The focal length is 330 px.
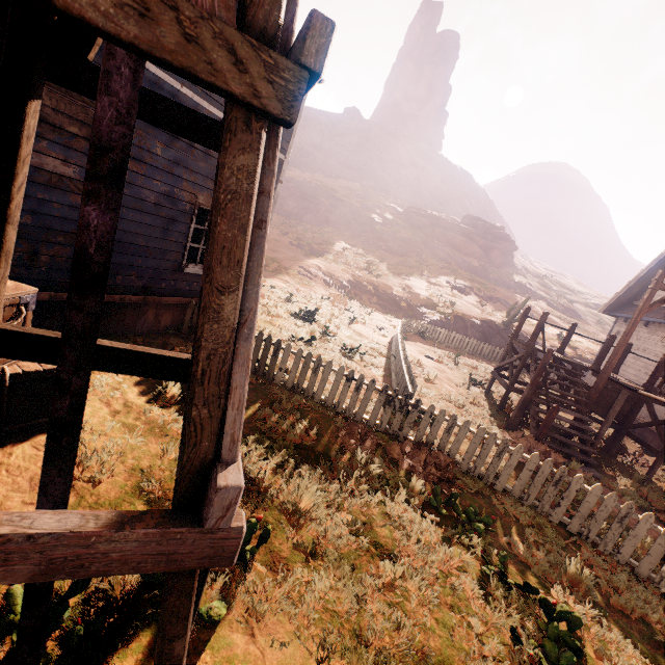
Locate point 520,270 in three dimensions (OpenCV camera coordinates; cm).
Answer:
(2982, -983, 5288)

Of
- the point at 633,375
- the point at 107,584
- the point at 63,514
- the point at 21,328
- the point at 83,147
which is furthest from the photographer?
the point at 633,375

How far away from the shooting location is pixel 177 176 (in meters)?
6.66

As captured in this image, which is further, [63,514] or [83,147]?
[83,147]

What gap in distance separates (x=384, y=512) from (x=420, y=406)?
2.49 m

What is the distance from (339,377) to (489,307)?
2812cm

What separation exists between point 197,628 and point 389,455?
4.07 meters

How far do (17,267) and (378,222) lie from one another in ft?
145

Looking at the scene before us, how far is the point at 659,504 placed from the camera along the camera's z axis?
8.10m

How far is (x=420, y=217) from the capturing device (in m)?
47.2

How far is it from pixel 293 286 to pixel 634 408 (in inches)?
712

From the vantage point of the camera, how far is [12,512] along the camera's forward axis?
38.0 inches

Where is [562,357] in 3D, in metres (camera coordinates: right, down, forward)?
(7.25, 0.80, 10.48)

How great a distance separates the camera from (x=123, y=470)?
404cm

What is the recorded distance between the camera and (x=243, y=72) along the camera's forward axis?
2.80 ft

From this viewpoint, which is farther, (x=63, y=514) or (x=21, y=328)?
(x=21, y=328)

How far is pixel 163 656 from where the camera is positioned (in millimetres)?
1271

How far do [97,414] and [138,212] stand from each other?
3.79 m

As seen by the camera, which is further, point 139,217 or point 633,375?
point 633,375

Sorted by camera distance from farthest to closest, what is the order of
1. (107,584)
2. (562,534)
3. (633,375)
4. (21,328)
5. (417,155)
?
(417,155) > (633,375) > (562,534) > (107,584) > (21,328)

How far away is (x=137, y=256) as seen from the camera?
6641 millimetres

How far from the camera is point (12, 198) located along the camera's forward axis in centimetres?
155

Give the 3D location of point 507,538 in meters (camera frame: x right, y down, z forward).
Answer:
(2.72, 3.21, 5.17)
